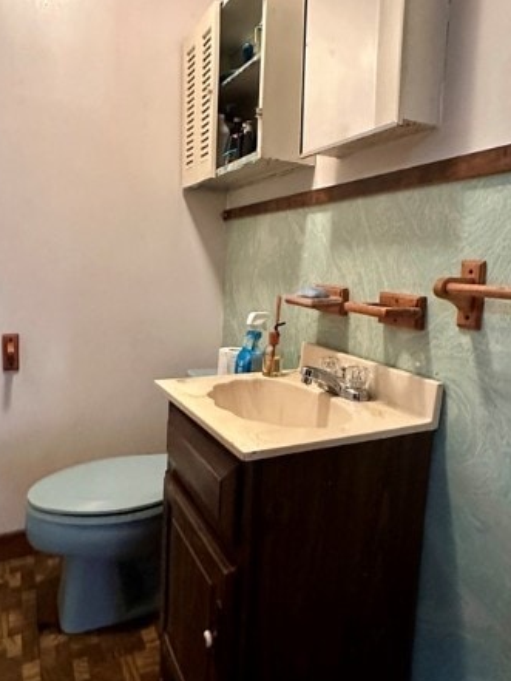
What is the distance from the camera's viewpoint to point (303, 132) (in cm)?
137

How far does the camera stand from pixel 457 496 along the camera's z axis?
0.99 m

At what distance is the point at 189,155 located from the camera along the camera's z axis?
5.97 feet

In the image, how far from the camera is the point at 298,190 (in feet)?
4.90

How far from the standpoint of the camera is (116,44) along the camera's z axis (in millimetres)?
1734

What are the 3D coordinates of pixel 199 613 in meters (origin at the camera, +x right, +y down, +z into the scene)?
(-0.12, 0.57, 1.04)

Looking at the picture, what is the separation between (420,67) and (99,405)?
1.60m

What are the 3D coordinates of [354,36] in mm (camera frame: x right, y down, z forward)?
(262, -804, 1206)

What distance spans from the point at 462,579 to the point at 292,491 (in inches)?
16.9

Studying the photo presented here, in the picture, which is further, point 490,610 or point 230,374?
point 230,374

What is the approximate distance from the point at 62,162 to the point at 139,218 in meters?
0.33

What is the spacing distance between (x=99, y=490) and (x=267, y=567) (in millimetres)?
772

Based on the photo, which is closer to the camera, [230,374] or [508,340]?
[508,340]

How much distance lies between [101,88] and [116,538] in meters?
1.55

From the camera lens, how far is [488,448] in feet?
3.02

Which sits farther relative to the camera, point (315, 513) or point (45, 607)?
point (45, 607)

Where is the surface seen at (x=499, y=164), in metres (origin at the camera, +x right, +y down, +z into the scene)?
(0.46, -0.33, 0.86)

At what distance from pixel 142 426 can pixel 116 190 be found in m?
0.96

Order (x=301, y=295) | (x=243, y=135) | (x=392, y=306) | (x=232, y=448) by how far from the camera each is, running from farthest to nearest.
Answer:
(x=243, y=135), (x=301, y=295), (x=392, y=306), (x=232, y=448)

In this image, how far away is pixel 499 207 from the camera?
2.87 ft

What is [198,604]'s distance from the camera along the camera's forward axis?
105 centimetres

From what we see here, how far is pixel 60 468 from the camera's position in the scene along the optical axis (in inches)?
74.6

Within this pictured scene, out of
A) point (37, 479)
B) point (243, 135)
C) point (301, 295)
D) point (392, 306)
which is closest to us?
point (392, 306)
